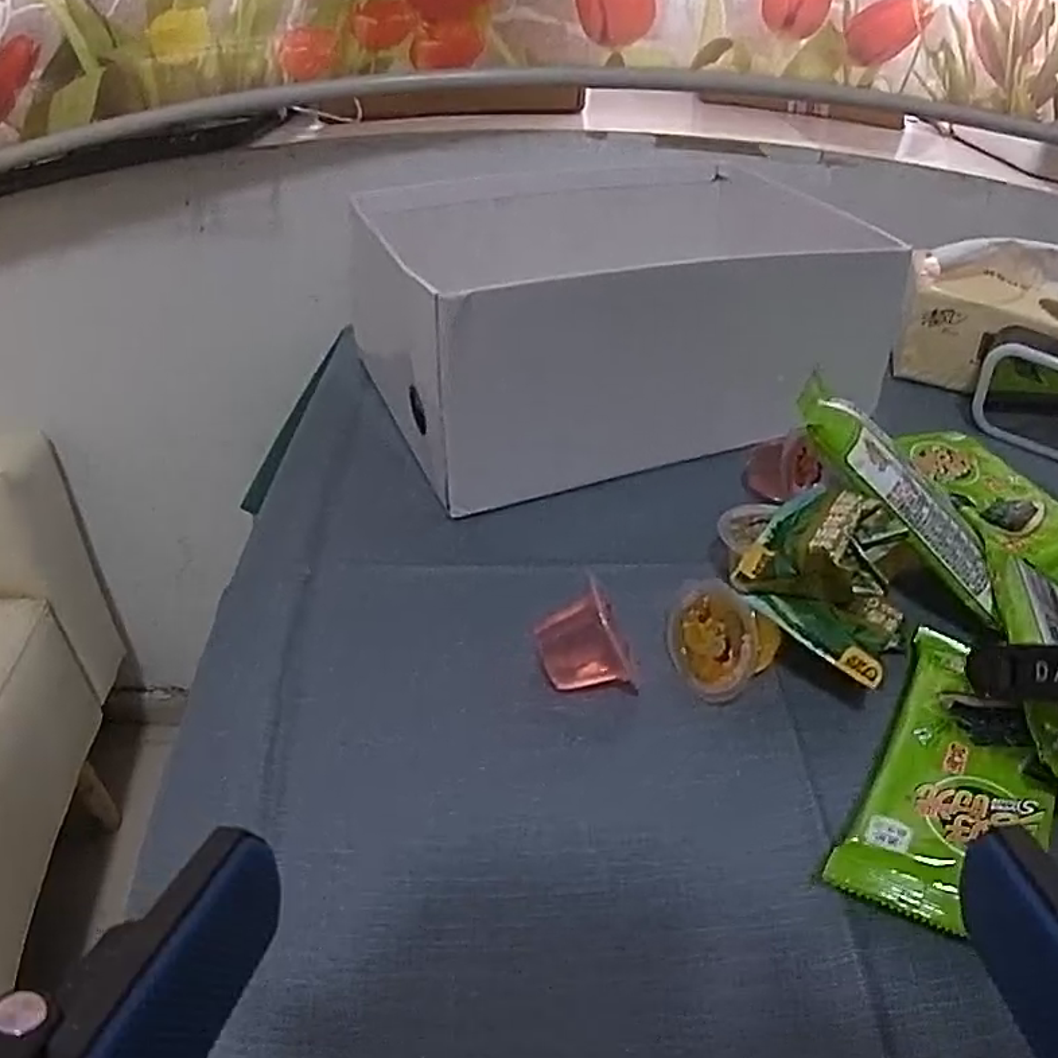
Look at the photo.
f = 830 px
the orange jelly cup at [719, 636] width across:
4.5 cm
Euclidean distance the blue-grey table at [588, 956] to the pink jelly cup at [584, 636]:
12.8 cm
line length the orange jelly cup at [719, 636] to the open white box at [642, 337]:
15.9 cm
